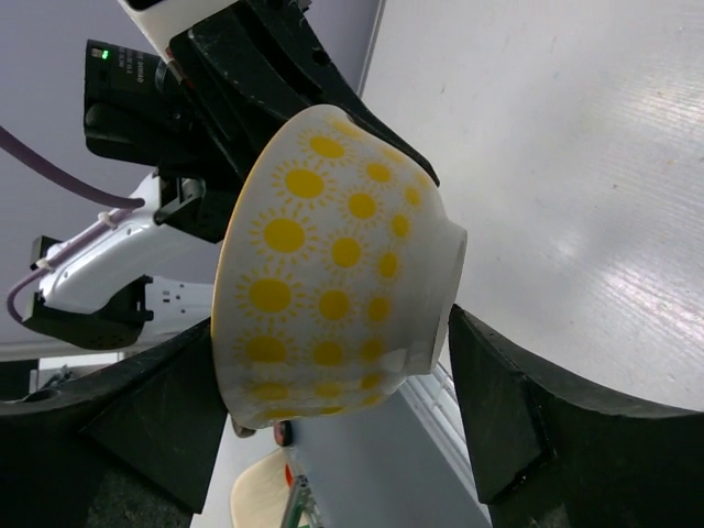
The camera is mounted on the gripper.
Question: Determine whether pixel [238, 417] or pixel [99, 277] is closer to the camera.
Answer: pixel [238, 417]

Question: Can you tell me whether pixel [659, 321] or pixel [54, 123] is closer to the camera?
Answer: pixel [659, 321]

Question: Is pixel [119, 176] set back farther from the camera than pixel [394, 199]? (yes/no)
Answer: yes

